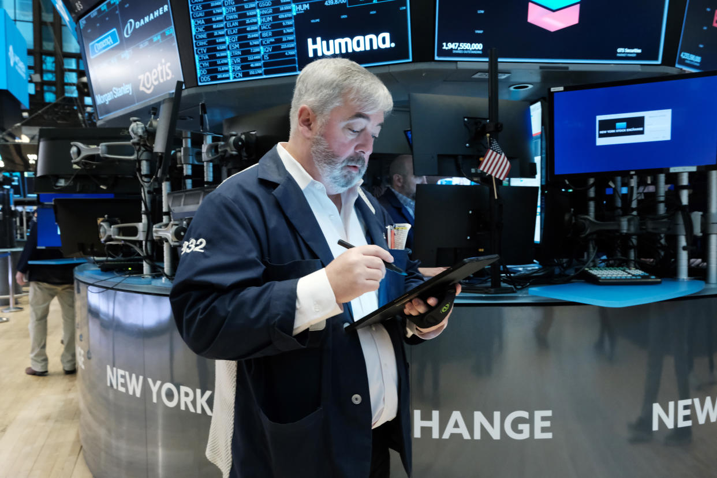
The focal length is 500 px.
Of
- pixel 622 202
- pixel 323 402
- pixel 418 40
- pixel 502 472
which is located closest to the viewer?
pixel 323 402

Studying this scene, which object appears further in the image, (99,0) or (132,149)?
(99,0)

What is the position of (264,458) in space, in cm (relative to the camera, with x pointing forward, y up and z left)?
(110, -48, 21)

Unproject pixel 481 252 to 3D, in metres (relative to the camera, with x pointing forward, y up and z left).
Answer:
(2.26, -0.06, -0.55)

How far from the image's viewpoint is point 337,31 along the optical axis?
3.35 m

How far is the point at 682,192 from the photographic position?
7.50ft

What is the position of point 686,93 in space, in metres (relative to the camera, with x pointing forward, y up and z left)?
(2.14, 0.62, -1.40)

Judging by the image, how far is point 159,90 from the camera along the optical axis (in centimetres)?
421

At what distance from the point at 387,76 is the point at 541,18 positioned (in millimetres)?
1032

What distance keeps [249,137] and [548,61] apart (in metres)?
1.98

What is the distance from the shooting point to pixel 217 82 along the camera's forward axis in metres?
3.81

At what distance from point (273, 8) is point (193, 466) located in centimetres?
289

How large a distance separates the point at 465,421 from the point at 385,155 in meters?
2.00

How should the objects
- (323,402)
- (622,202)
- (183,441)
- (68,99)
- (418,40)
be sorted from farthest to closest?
1. (68,99)
2. (418,40)
3. (622,202)
4. (183,441)
5. (323,402)

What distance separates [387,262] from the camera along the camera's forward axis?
1.00m

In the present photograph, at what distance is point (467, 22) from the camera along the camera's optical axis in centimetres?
312

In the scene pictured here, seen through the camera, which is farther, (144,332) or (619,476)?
(144,332)

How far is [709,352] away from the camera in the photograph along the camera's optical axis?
1982 millimetres

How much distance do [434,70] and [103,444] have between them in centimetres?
293

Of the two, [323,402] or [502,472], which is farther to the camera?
[502,472]

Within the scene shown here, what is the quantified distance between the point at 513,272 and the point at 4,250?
26.8 feet

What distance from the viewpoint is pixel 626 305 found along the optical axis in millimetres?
1698

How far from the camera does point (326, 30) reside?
3.38 m
